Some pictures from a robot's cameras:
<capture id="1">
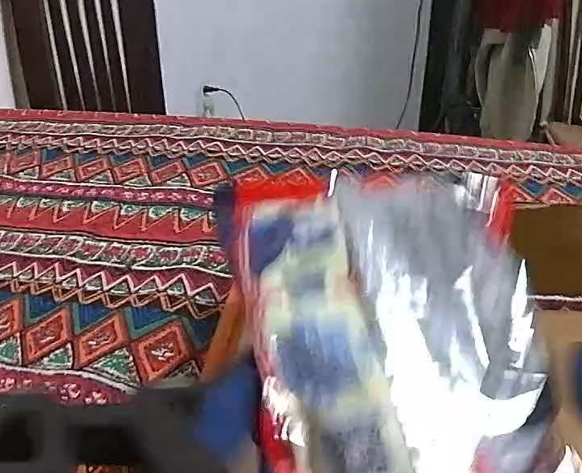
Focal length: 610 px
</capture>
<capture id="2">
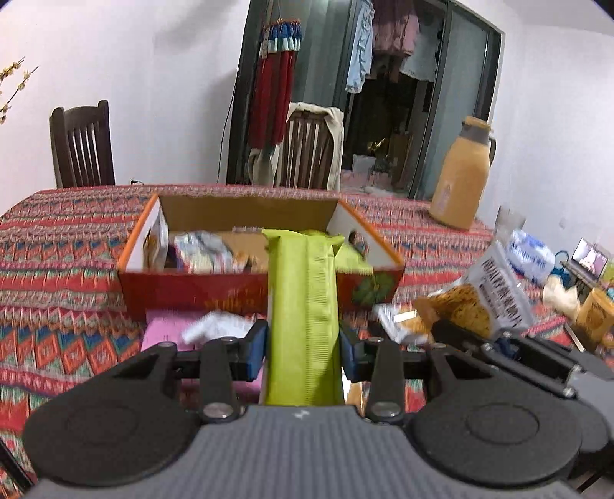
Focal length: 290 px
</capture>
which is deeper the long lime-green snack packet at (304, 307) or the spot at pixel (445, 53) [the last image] the spot at pixel (445, 53)
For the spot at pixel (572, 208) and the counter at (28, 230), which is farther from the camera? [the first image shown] the counter at (28, 230)
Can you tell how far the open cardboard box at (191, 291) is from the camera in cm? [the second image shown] 27.2 centimeters
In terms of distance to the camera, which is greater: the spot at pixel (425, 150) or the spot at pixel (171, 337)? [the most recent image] the spot at pixel (425, 150)
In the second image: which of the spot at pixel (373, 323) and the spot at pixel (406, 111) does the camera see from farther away the spot at pixel (406, 111)
